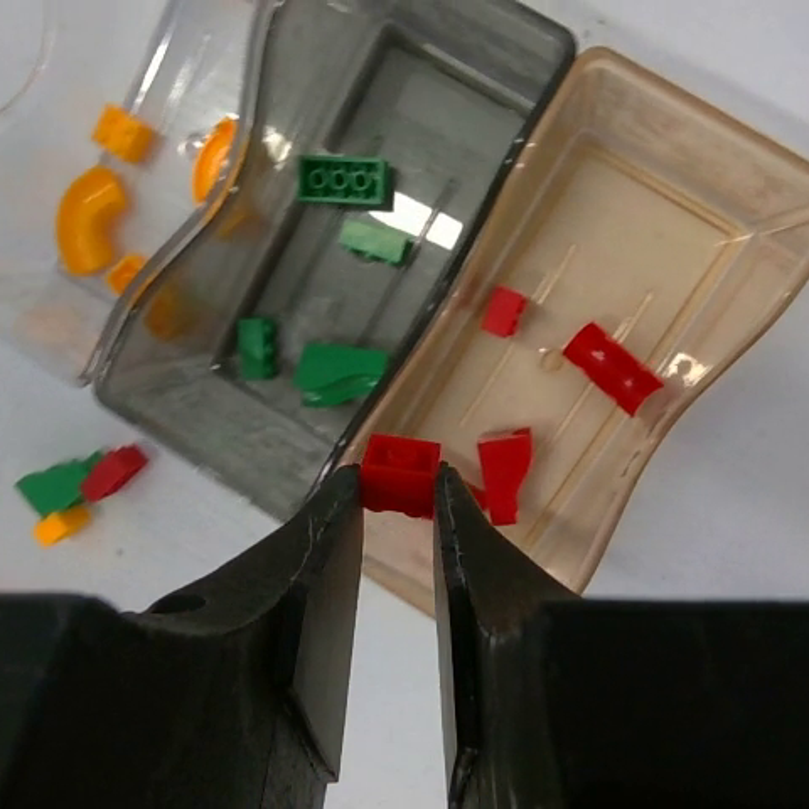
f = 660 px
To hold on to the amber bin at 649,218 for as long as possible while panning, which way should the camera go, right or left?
Right
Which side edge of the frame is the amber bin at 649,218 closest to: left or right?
Right
